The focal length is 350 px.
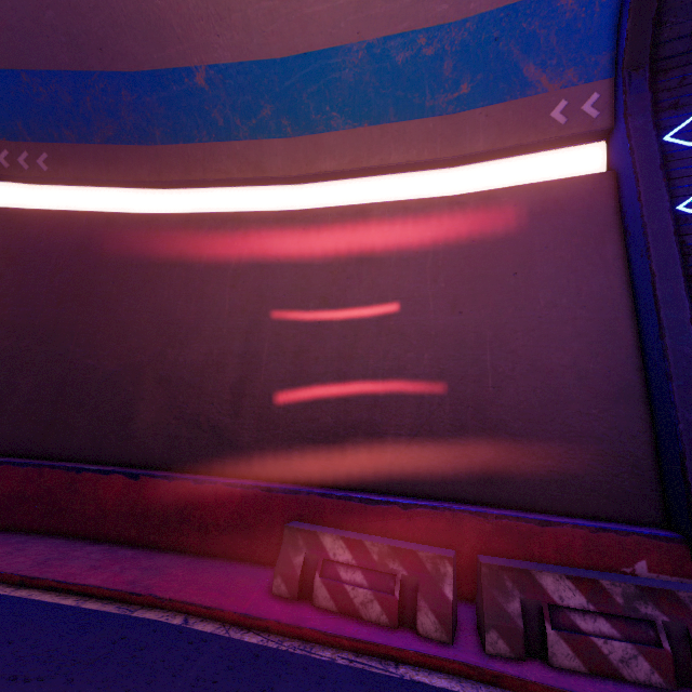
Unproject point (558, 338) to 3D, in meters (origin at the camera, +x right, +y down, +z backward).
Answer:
(3.84, -0.13, -6.26)

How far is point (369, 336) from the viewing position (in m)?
7.29

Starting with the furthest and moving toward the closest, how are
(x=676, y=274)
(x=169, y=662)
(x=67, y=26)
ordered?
(x=67, y=26), (x=676, y=274), (x=169, y=662)

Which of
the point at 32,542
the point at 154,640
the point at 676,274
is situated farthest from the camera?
the point at 32,542

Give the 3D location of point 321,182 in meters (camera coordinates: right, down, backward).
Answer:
(-0.62, -4.19, -8.85)

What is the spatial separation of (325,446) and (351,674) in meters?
3.61

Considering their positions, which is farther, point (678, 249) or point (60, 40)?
point (60, 40)

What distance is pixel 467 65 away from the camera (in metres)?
7.17

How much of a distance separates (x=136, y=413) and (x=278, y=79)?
27.1 ft

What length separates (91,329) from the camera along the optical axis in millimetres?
8422

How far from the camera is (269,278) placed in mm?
8227

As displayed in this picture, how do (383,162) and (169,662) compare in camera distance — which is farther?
(383,162)

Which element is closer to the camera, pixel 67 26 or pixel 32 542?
pixel 32 542

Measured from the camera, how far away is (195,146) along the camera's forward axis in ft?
28.9

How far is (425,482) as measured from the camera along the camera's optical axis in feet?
20.7

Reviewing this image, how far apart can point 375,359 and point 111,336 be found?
6.40 m

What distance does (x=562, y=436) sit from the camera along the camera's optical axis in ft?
19.2

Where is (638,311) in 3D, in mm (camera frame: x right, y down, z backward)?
(4946, -576, -5852)

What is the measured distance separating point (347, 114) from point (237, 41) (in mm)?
2779

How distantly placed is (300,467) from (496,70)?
8976 millimetres

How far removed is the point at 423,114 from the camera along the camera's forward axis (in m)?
7.64

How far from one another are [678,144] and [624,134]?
2.72 feet

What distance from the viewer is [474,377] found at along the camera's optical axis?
258 inches
